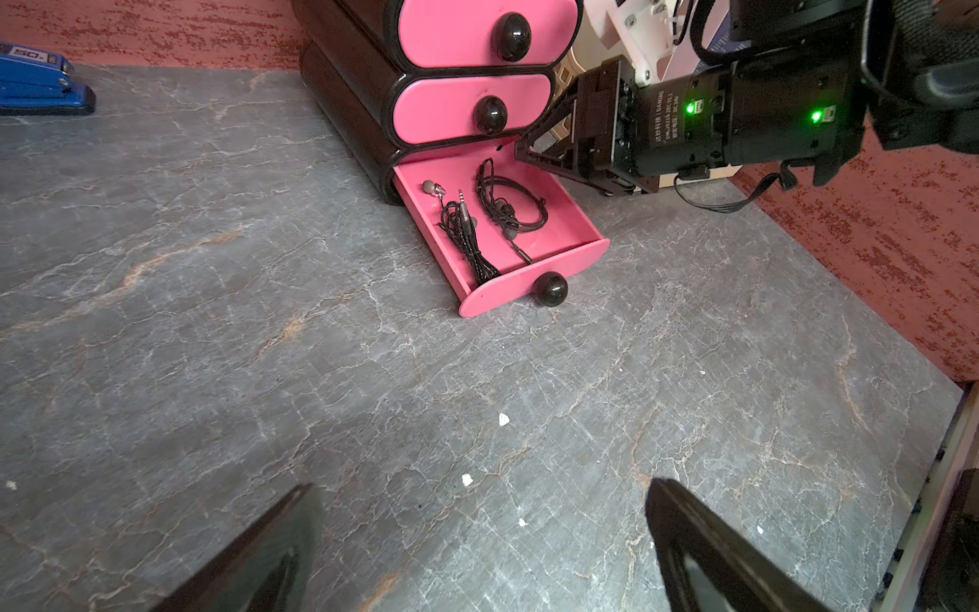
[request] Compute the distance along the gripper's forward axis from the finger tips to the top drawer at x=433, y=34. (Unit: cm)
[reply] 23.4
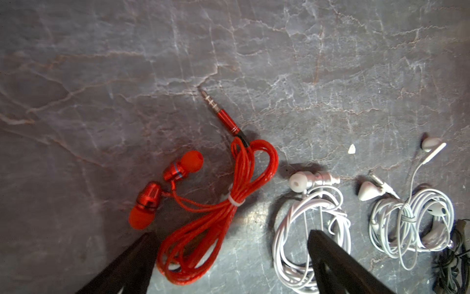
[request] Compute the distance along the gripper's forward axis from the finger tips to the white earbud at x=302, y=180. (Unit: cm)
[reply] 2.9
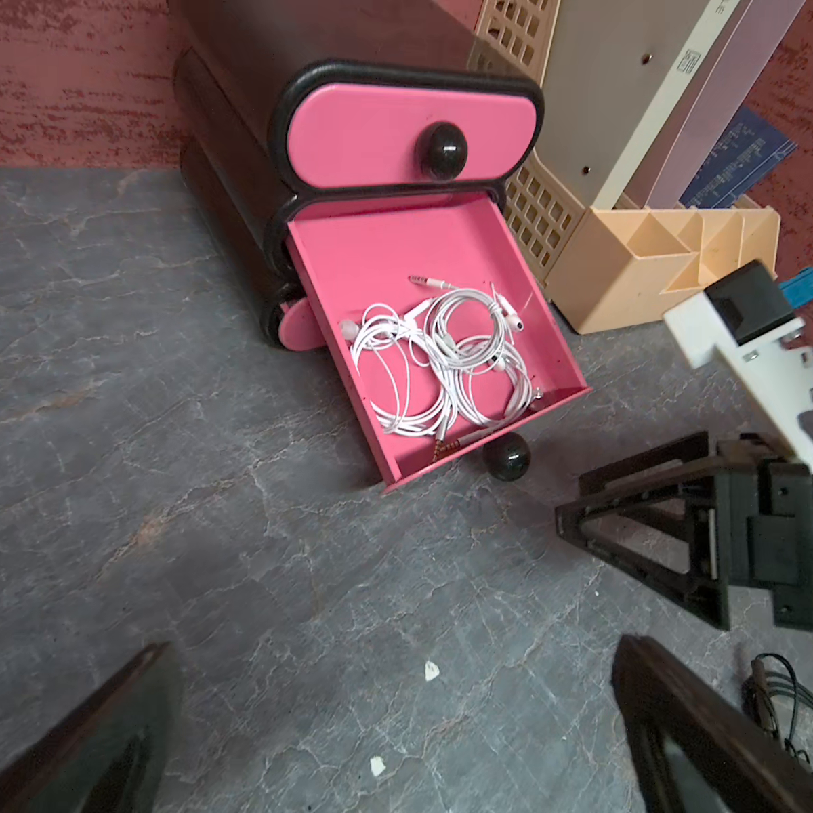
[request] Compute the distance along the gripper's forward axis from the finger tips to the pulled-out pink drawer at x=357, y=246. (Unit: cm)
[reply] 26.2
